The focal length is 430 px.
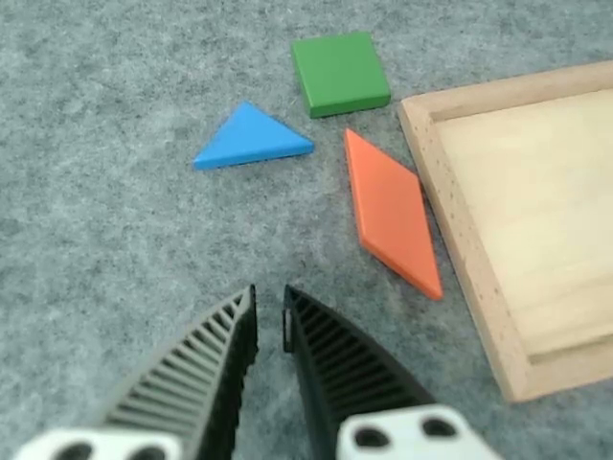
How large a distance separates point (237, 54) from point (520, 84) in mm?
120

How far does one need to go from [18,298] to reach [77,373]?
3.5 centimetres

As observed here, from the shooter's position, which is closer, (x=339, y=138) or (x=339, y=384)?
(x=339, y=384)

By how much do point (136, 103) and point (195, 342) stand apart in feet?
0.391

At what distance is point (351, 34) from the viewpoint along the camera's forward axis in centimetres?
18.5

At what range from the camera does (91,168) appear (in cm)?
17.0

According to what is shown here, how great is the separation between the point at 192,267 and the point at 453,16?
0.166 m

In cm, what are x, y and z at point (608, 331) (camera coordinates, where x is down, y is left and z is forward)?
(3.6, -10.6, 14.8)

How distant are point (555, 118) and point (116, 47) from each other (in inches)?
7.39

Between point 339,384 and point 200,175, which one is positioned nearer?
point 339,384

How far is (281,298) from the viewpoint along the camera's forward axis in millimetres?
155

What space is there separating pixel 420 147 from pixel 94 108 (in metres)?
0.132

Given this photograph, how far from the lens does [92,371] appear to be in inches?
5.80

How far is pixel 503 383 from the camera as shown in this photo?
0.470 ft

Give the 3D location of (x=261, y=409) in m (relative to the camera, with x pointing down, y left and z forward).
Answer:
(0.061, 0.011, 0.144)

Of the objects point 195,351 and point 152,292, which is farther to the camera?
point 152,292

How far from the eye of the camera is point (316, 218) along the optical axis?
0.160 m

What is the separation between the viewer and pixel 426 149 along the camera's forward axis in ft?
0.548

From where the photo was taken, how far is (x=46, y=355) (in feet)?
0.487

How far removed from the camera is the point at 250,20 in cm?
20.1

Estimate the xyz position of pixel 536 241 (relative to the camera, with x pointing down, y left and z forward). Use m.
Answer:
(0.006, -0.086, 0.156)
